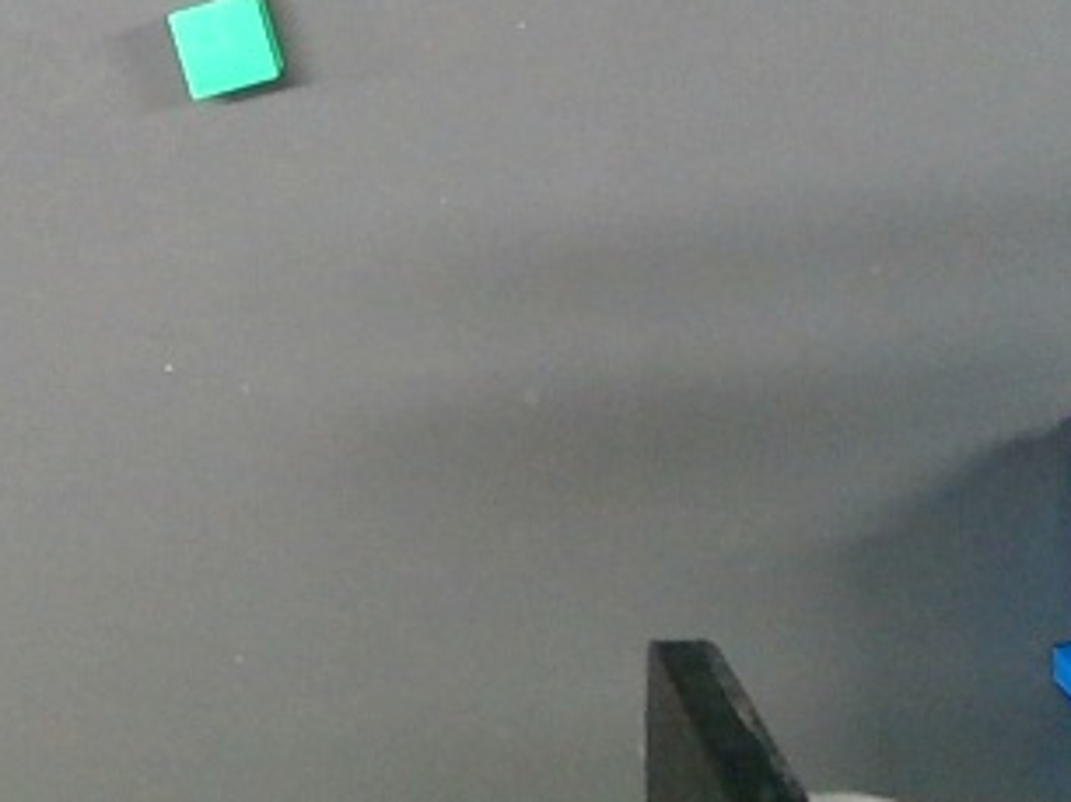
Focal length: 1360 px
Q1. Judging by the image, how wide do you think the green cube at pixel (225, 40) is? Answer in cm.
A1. The width of the green cube at pixel (225, 40) is 3.9 cm.

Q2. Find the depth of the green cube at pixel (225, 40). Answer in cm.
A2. From where the picture was taken, the green cube at pixel (225, 40) is about 53.4 cm away.

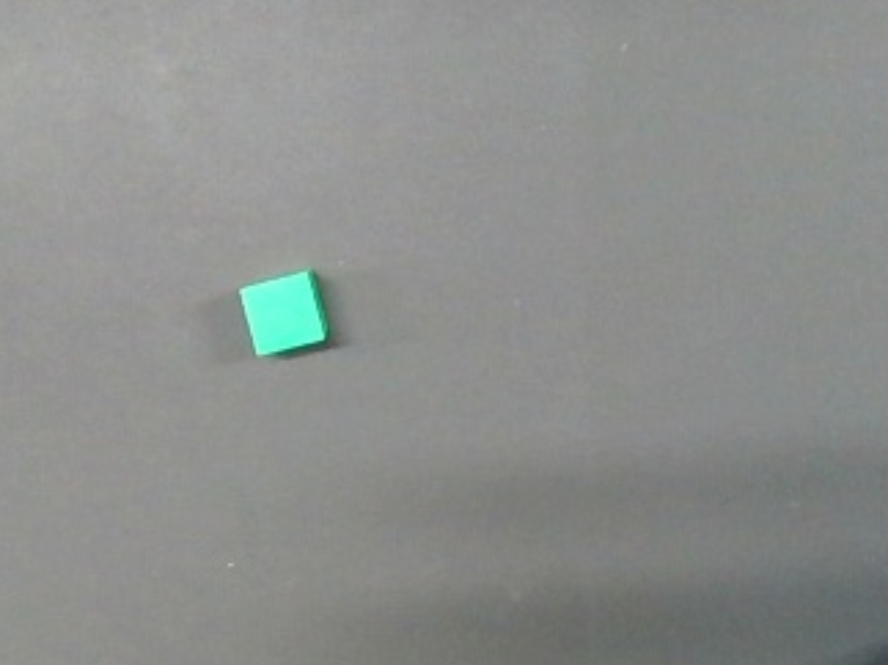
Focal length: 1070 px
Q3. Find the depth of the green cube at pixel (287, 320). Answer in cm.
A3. From where the picture was taken, the green cube at pixel (287, 320) is about 53.6 cm away.

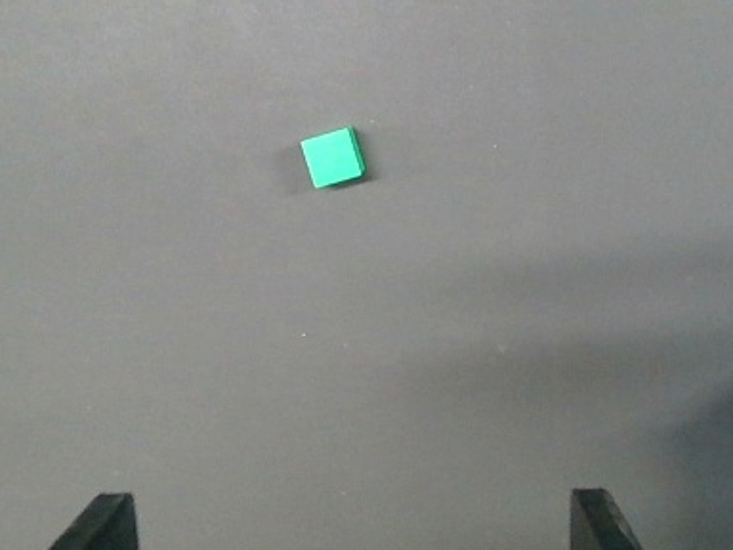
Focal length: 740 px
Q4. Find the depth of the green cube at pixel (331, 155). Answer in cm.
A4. From where the picture was taken, the green cube at pixel (331, 155) is about 53.2 cm away.

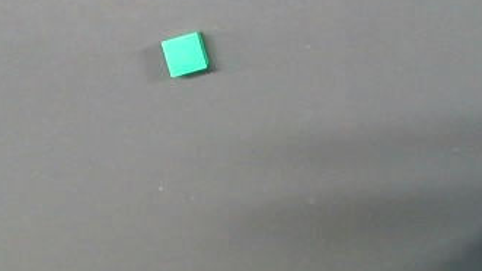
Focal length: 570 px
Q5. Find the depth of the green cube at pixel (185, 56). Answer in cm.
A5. From where the picture was taken, the green cube at pixel (185, 56) is about 53.5 cm away.

